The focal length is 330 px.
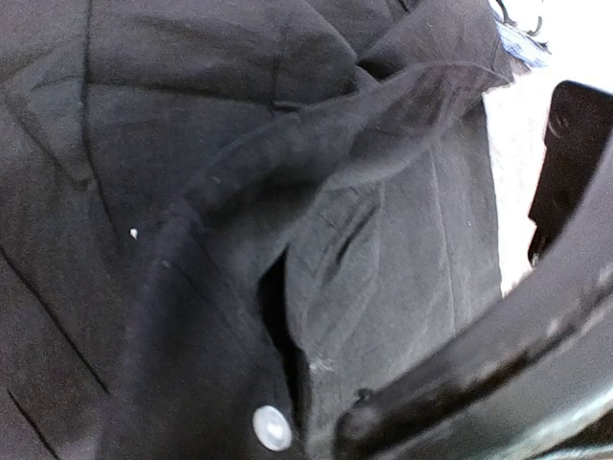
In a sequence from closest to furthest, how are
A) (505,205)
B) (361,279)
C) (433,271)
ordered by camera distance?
(361,279) → (433,271) → (505,205)

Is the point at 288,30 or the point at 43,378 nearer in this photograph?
the point at 43,378

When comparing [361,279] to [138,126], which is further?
[361,279]

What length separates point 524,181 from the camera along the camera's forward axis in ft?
1.05

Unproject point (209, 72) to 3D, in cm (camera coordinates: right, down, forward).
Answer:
(-3.4, -6.0, 11.2)

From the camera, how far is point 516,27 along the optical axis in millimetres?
258

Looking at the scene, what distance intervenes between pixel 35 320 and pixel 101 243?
0.117 feet

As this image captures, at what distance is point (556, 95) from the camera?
61 mm

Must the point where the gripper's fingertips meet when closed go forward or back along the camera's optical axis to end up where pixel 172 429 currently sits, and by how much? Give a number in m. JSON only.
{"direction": "back", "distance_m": 0.034}

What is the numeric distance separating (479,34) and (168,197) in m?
0.25

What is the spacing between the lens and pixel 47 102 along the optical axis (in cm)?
7.7

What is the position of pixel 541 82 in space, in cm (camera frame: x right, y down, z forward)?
(43.7, -26.6, 43.5)

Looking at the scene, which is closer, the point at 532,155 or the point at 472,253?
the point at 472,253

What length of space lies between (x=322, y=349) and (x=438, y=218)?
11.8 centimetres

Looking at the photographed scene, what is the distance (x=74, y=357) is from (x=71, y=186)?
5.7cm

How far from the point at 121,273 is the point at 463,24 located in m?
0.26

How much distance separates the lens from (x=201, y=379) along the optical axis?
71 millimetres

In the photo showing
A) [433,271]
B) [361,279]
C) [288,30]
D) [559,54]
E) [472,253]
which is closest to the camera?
[288,30]

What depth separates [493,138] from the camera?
0.27m

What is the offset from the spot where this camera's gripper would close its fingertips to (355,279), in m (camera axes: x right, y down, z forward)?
(0.026, -0.031, 0.065)

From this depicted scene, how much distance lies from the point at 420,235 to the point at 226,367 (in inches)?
5.87

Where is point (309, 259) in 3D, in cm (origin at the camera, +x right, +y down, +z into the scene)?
(0.5, 1.2, 13.6)

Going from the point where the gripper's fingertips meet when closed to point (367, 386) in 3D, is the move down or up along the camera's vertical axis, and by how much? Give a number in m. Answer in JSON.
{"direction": "down", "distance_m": 0.031}

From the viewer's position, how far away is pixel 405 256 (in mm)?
181

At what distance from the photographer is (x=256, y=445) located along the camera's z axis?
6.9cm

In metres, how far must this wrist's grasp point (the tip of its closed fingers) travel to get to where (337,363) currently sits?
0.06

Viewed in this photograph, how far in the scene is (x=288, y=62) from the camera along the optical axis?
13.0 cm
